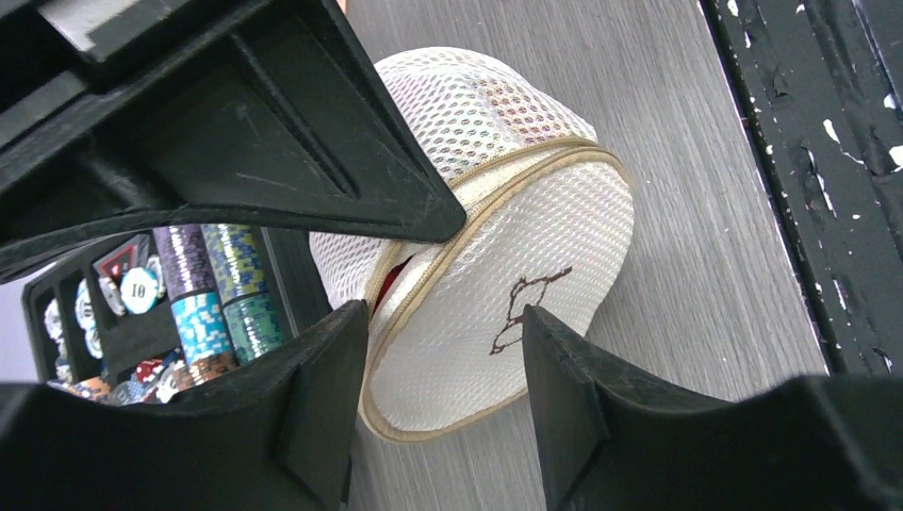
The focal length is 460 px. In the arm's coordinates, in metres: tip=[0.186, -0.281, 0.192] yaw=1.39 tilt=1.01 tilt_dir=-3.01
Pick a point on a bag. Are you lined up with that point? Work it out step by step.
Bag: at (535, 252)
Going straight down, the gripper lands at: (466, 310)
Error right in the image ~ 0.020 m
Error up in the image ~ 0.021 m
Image right, in the arm's axes = (cos(yaw), sin(yaw)) = (cos(1.39), sin(1.39)) = (0.180, 0.984)
Image up, in the arm's axes = (-sin(yaw), cos(yaw)) = (-0.984, 0.180)
Move = error right * image right + error up * image up = 0.020 * (0.180, 0.984) + 0.021 * (-0.984, 0.180) = (-0.017, 0.023) m
Target = tip + move = (0.186, -0.281) + (-0.017, 0.023) = (0.169, -0.258) m
Length of the move = sqrt((-0.017)**2 + 0.023**2) = 0.029 m
Lined up (within 0.02 m)? 0.029 >= 0.02, so no
